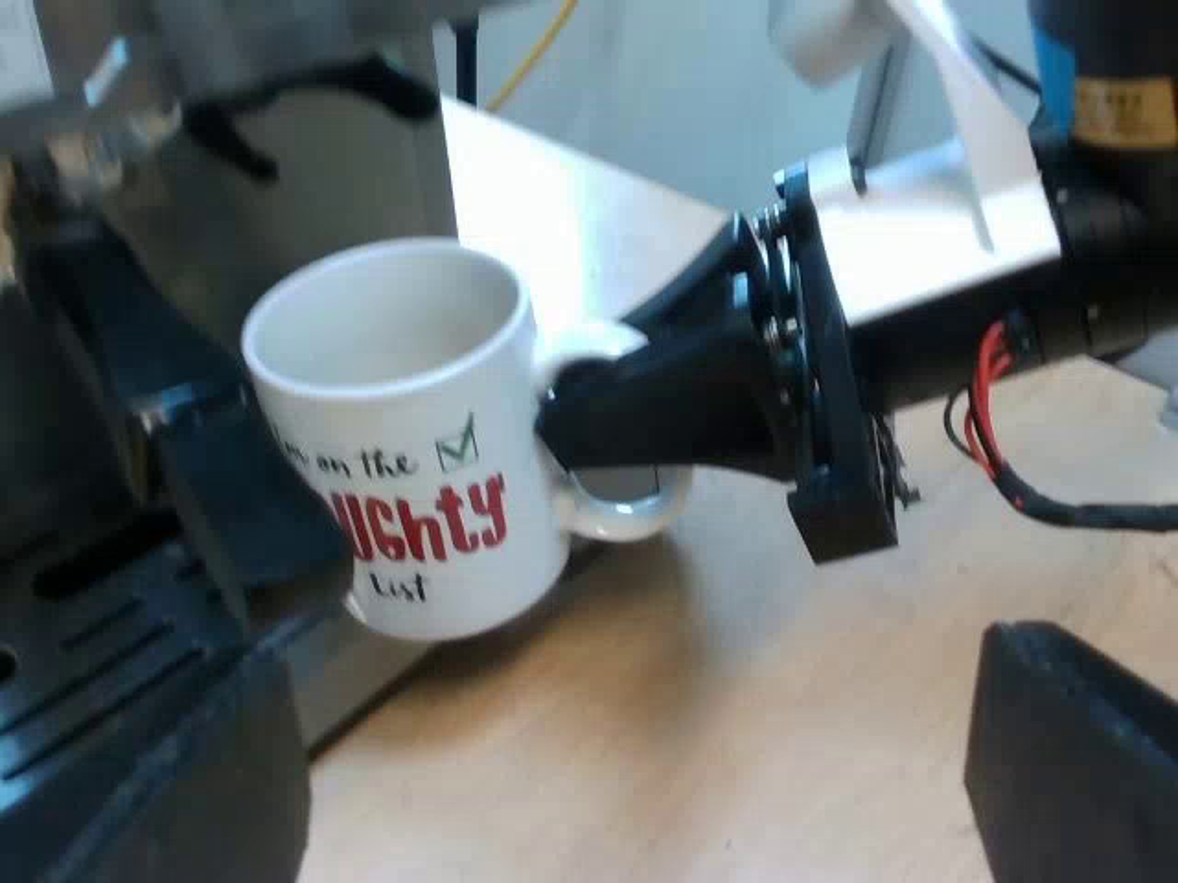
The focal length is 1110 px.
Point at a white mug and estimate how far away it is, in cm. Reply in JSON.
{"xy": [396, 433], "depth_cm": 28.6}
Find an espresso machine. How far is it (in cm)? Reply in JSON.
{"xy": [304, 166], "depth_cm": 42.5}
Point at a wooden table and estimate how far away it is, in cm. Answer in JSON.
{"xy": [737, 736], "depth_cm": 40.9}
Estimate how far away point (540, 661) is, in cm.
42.9
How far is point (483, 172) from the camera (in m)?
0.757
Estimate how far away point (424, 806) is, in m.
0.377
